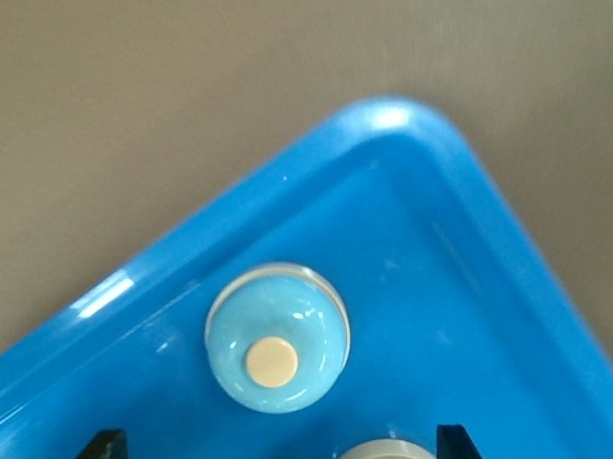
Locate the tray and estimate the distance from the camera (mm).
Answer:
[530,285], 211 mm

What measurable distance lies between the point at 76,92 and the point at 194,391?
14.7 centimetres

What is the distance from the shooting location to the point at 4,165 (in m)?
0.241

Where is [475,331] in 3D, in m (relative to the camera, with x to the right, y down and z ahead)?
(0.079, 0.047, 0.241)

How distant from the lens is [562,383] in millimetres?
227

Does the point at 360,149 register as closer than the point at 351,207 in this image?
Yes

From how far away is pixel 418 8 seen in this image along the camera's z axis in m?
0.232

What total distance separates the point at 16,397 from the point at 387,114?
201 millimetres

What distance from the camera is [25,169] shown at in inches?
9.49

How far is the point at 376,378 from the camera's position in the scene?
0.802ft

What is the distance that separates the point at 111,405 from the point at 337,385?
0.353 feet

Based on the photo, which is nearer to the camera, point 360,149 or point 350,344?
point 360,149

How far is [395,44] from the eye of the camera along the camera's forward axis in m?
0.234

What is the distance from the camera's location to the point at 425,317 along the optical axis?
24.1 cm

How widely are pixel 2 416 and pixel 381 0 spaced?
25.7 cm

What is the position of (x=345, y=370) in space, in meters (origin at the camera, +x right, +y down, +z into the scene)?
(0.018, 0.066, 0.245)

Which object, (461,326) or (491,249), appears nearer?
(491,249)

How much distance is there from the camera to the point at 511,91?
234 mm
